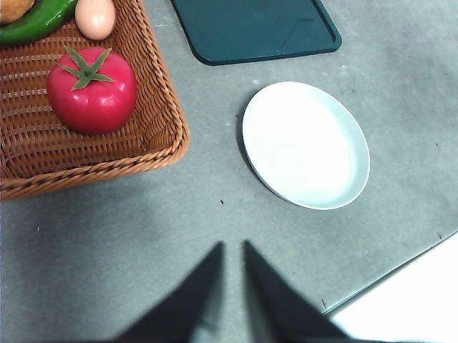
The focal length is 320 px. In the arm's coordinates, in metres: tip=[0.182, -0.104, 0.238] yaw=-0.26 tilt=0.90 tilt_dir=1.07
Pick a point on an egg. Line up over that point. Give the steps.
Egg: pixel (95, 17)
Going straight down, the gripper lands at: (168, 311)
Gap right in the picture: about -0.115 m
Gap up in the picture: about 0.288 m
Picture right, in the arm's axes = (cos(yaw), sin(yaw)) = (cos(-0.26), sin(-0.26)) = (0.966, -0.257)
Picture up, in the arm's axes = (-sin(yaw), cos(yaw)) = (0.257, 0.966)
Move = gap right * picture right + gap up * picture up = -0.115 * (0.966, -0.257) + 0.288 * (0.257, 0.966) = (-0.037, 0.308) m
New position = tip + move = (0.182, -0.104) + (-0.037, 0.308) = (0.145, 0.204) m
Length of the move = sqrt((-0.037)^2 + 0.308^2) = 0.310 m
Lined up before the move (within 0.02 m)? 0.310 >= 0.02, so no
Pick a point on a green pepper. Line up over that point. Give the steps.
Green pepper: pixel (36, 21)
Going straight down, the gripper lands at: (168, 311)
Gap right in the picture: about -0.172 m
Gap up in the picture: about 0.273 m
Picture right, in the arm's axes = (cos(yaw), sin(yaw)) = (cos(-0.26), sin(-0.26)) = (0.966, -0.257)
Picture up, in the arm's axes = (-sin(yaw), cos(yaw)) = (0.257, 0.966)
Move = gap right * picture right + gap up * picture up = -0.172 * (0.966, -0.257) + 0.273 * (0.257, 0.966) = (-0.096, 0.308) m
New position = tip + move = (0.182, -0.104) + (-0.096, 0.308) = (0.086, 0.204) m
Length of the move = sqrt((-0.096)^2 + 0.308^2) = 0.323 m
Lined up before the move (within 0.02 m)? 0.323 >= 0.02, so no
